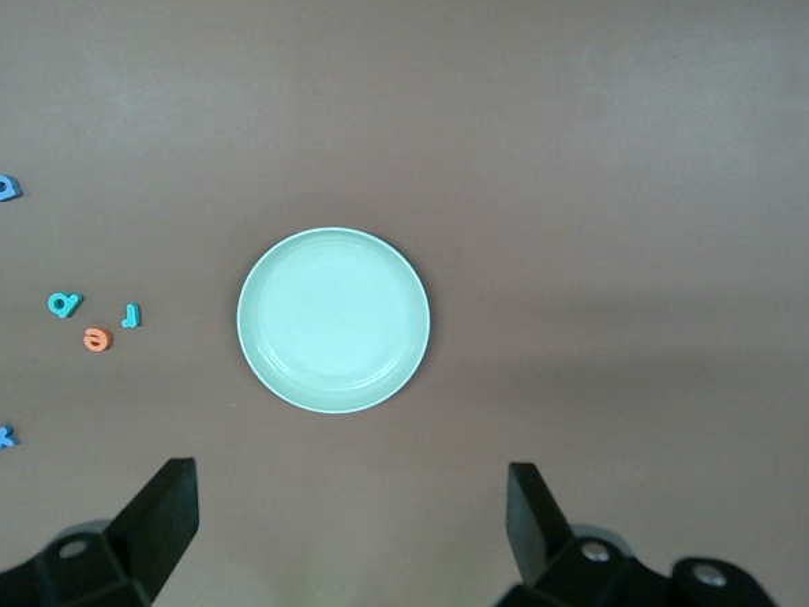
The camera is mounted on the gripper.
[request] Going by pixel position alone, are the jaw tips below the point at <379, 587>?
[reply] No.
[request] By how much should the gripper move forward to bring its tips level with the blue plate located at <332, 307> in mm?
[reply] Projected onto the approach axis, the distance from the fingertips to the blue plate located at <332, 307> comes to 403 mm.
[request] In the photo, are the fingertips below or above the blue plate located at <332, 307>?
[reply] In the photo, the fingertips are below the blue plate located at <332, 307>.
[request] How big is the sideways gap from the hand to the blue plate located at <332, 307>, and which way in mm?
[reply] Relative to the jaws, the side-to-side position of the blue plate located at <332, 307> is 49 mm to the left.
